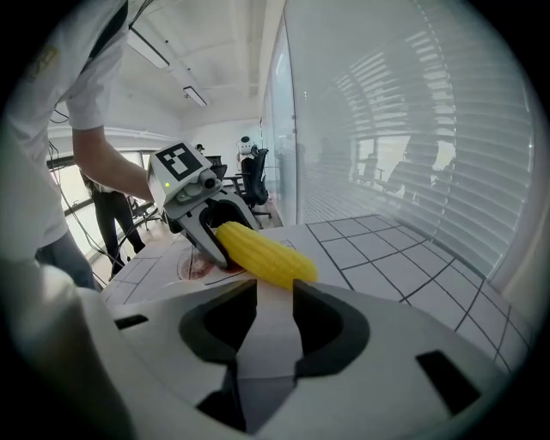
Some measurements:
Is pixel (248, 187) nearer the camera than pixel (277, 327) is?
no
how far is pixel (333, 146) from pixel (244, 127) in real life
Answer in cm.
457.9 cm or so.
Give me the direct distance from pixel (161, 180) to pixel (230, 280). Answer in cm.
Around 15.1 cm, point to point.
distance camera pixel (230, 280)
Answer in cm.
Around 15.0 cm.
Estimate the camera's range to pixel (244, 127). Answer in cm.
Somewhere near 388.0 cm.
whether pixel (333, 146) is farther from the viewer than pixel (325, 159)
no
